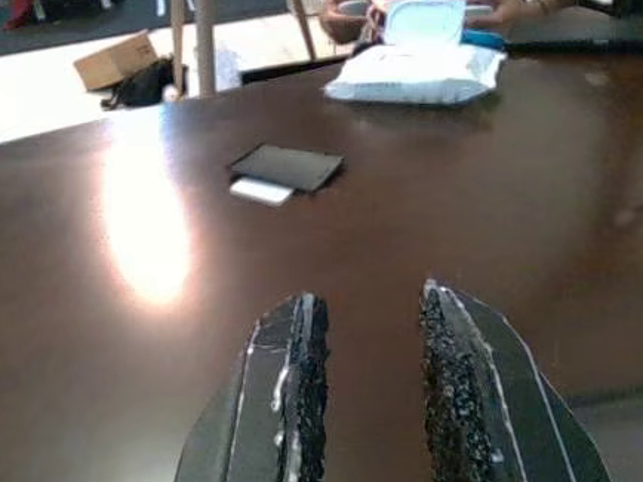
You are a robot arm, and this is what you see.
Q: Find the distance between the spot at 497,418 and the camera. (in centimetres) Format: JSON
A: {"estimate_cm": 7.4}
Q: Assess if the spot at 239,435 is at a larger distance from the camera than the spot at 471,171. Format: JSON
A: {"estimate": false}
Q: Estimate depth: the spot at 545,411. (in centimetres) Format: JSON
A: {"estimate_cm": 7.5}
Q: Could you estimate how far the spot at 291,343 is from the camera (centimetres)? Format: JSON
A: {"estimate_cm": 8.9}
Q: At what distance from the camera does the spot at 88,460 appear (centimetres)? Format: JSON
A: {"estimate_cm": 27.5}
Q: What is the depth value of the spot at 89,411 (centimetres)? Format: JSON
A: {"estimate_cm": 29.9}
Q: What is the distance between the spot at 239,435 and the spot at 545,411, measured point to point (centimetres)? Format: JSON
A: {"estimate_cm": 3.8}
